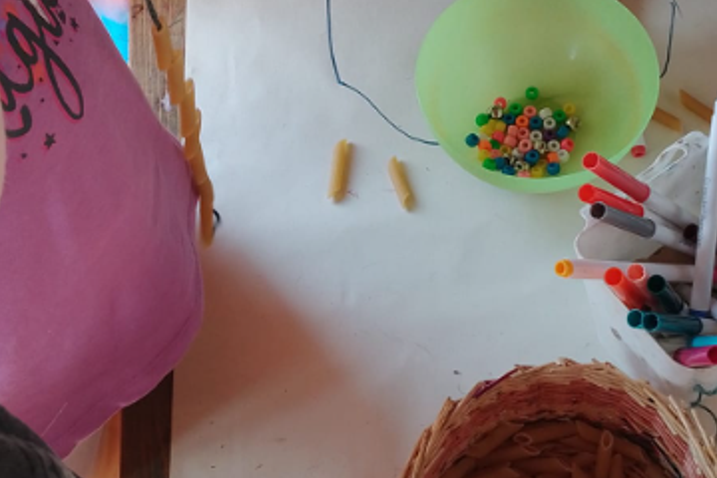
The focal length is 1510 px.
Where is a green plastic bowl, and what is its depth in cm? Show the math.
Location: (540, 58)
Edges: (417, 66), (656, 72)
Size in pixels = √((656 − 417)² + (72 − 66)²) = 239 px
Actual size ≈ 14.2 cm
Distance from the camera = focal length × actual size ÷ size in pixels = 1510 × 14.2 ÷ 239 = 89.7 cm
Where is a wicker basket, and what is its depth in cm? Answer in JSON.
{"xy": [672, 467], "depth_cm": 76.6}
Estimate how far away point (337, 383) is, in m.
0.831
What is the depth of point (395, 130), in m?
0.902
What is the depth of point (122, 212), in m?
0.798
